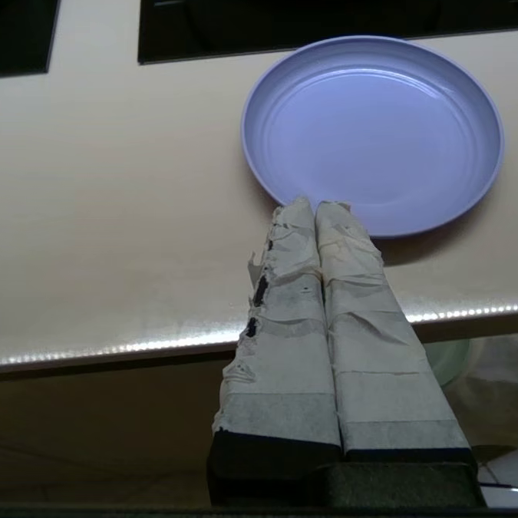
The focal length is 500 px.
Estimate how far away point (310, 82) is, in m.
0.42
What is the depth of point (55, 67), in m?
0.46
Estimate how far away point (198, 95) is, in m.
0.43
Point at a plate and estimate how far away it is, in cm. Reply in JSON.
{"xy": [371, 127], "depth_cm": 40.1}
